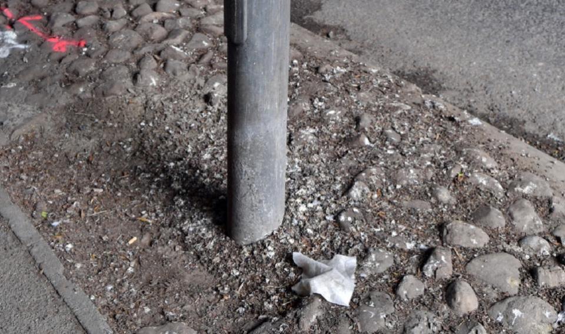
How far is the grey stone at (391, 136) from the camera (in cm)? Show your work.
Edges: (383, 130), (399, 141)
Real span ~ 12.3 cm
Span in pixels = sqrt((399 - 383)**2 + (141 - 130)**2) = 19 px
Focal length ~ 680 px
Depth = focal length * real span / span in pixels = 680 * 12.3 / 19 = 440.2 cm
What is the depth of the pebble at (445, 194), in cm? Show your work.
Edges: (435, 187), (452, 204)
Real span ~ 13.4 cm
Span in pixels = sqrt((452 - 435)**2 + (204 - 187)**2) = 24 px
Depth = focal length * real span / span in pixels = 680 * 13.4 / 24 = 379.7 cm
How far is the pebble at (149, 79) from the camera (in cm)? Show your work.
Edges: (136, 78), (160, 78)
Real span ~ 16.0 cm
Span in pixels = 160 - 136 = 24 px
Depth = focal length * real span / span in pixels = 680 * 16.0 / 24 = 453.3 cm
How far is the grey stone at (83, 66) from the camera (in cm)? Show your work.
Edges: (68, 69), (95, 65)
Real span ~ 19.4 cm
Span in pixels = sqrt((95 - 68)**2 + (69 - 65)**2) = 27 px
Depth = focal length * real span / span in pixels = 680 * 19.4 / 27 = 488.6 cm
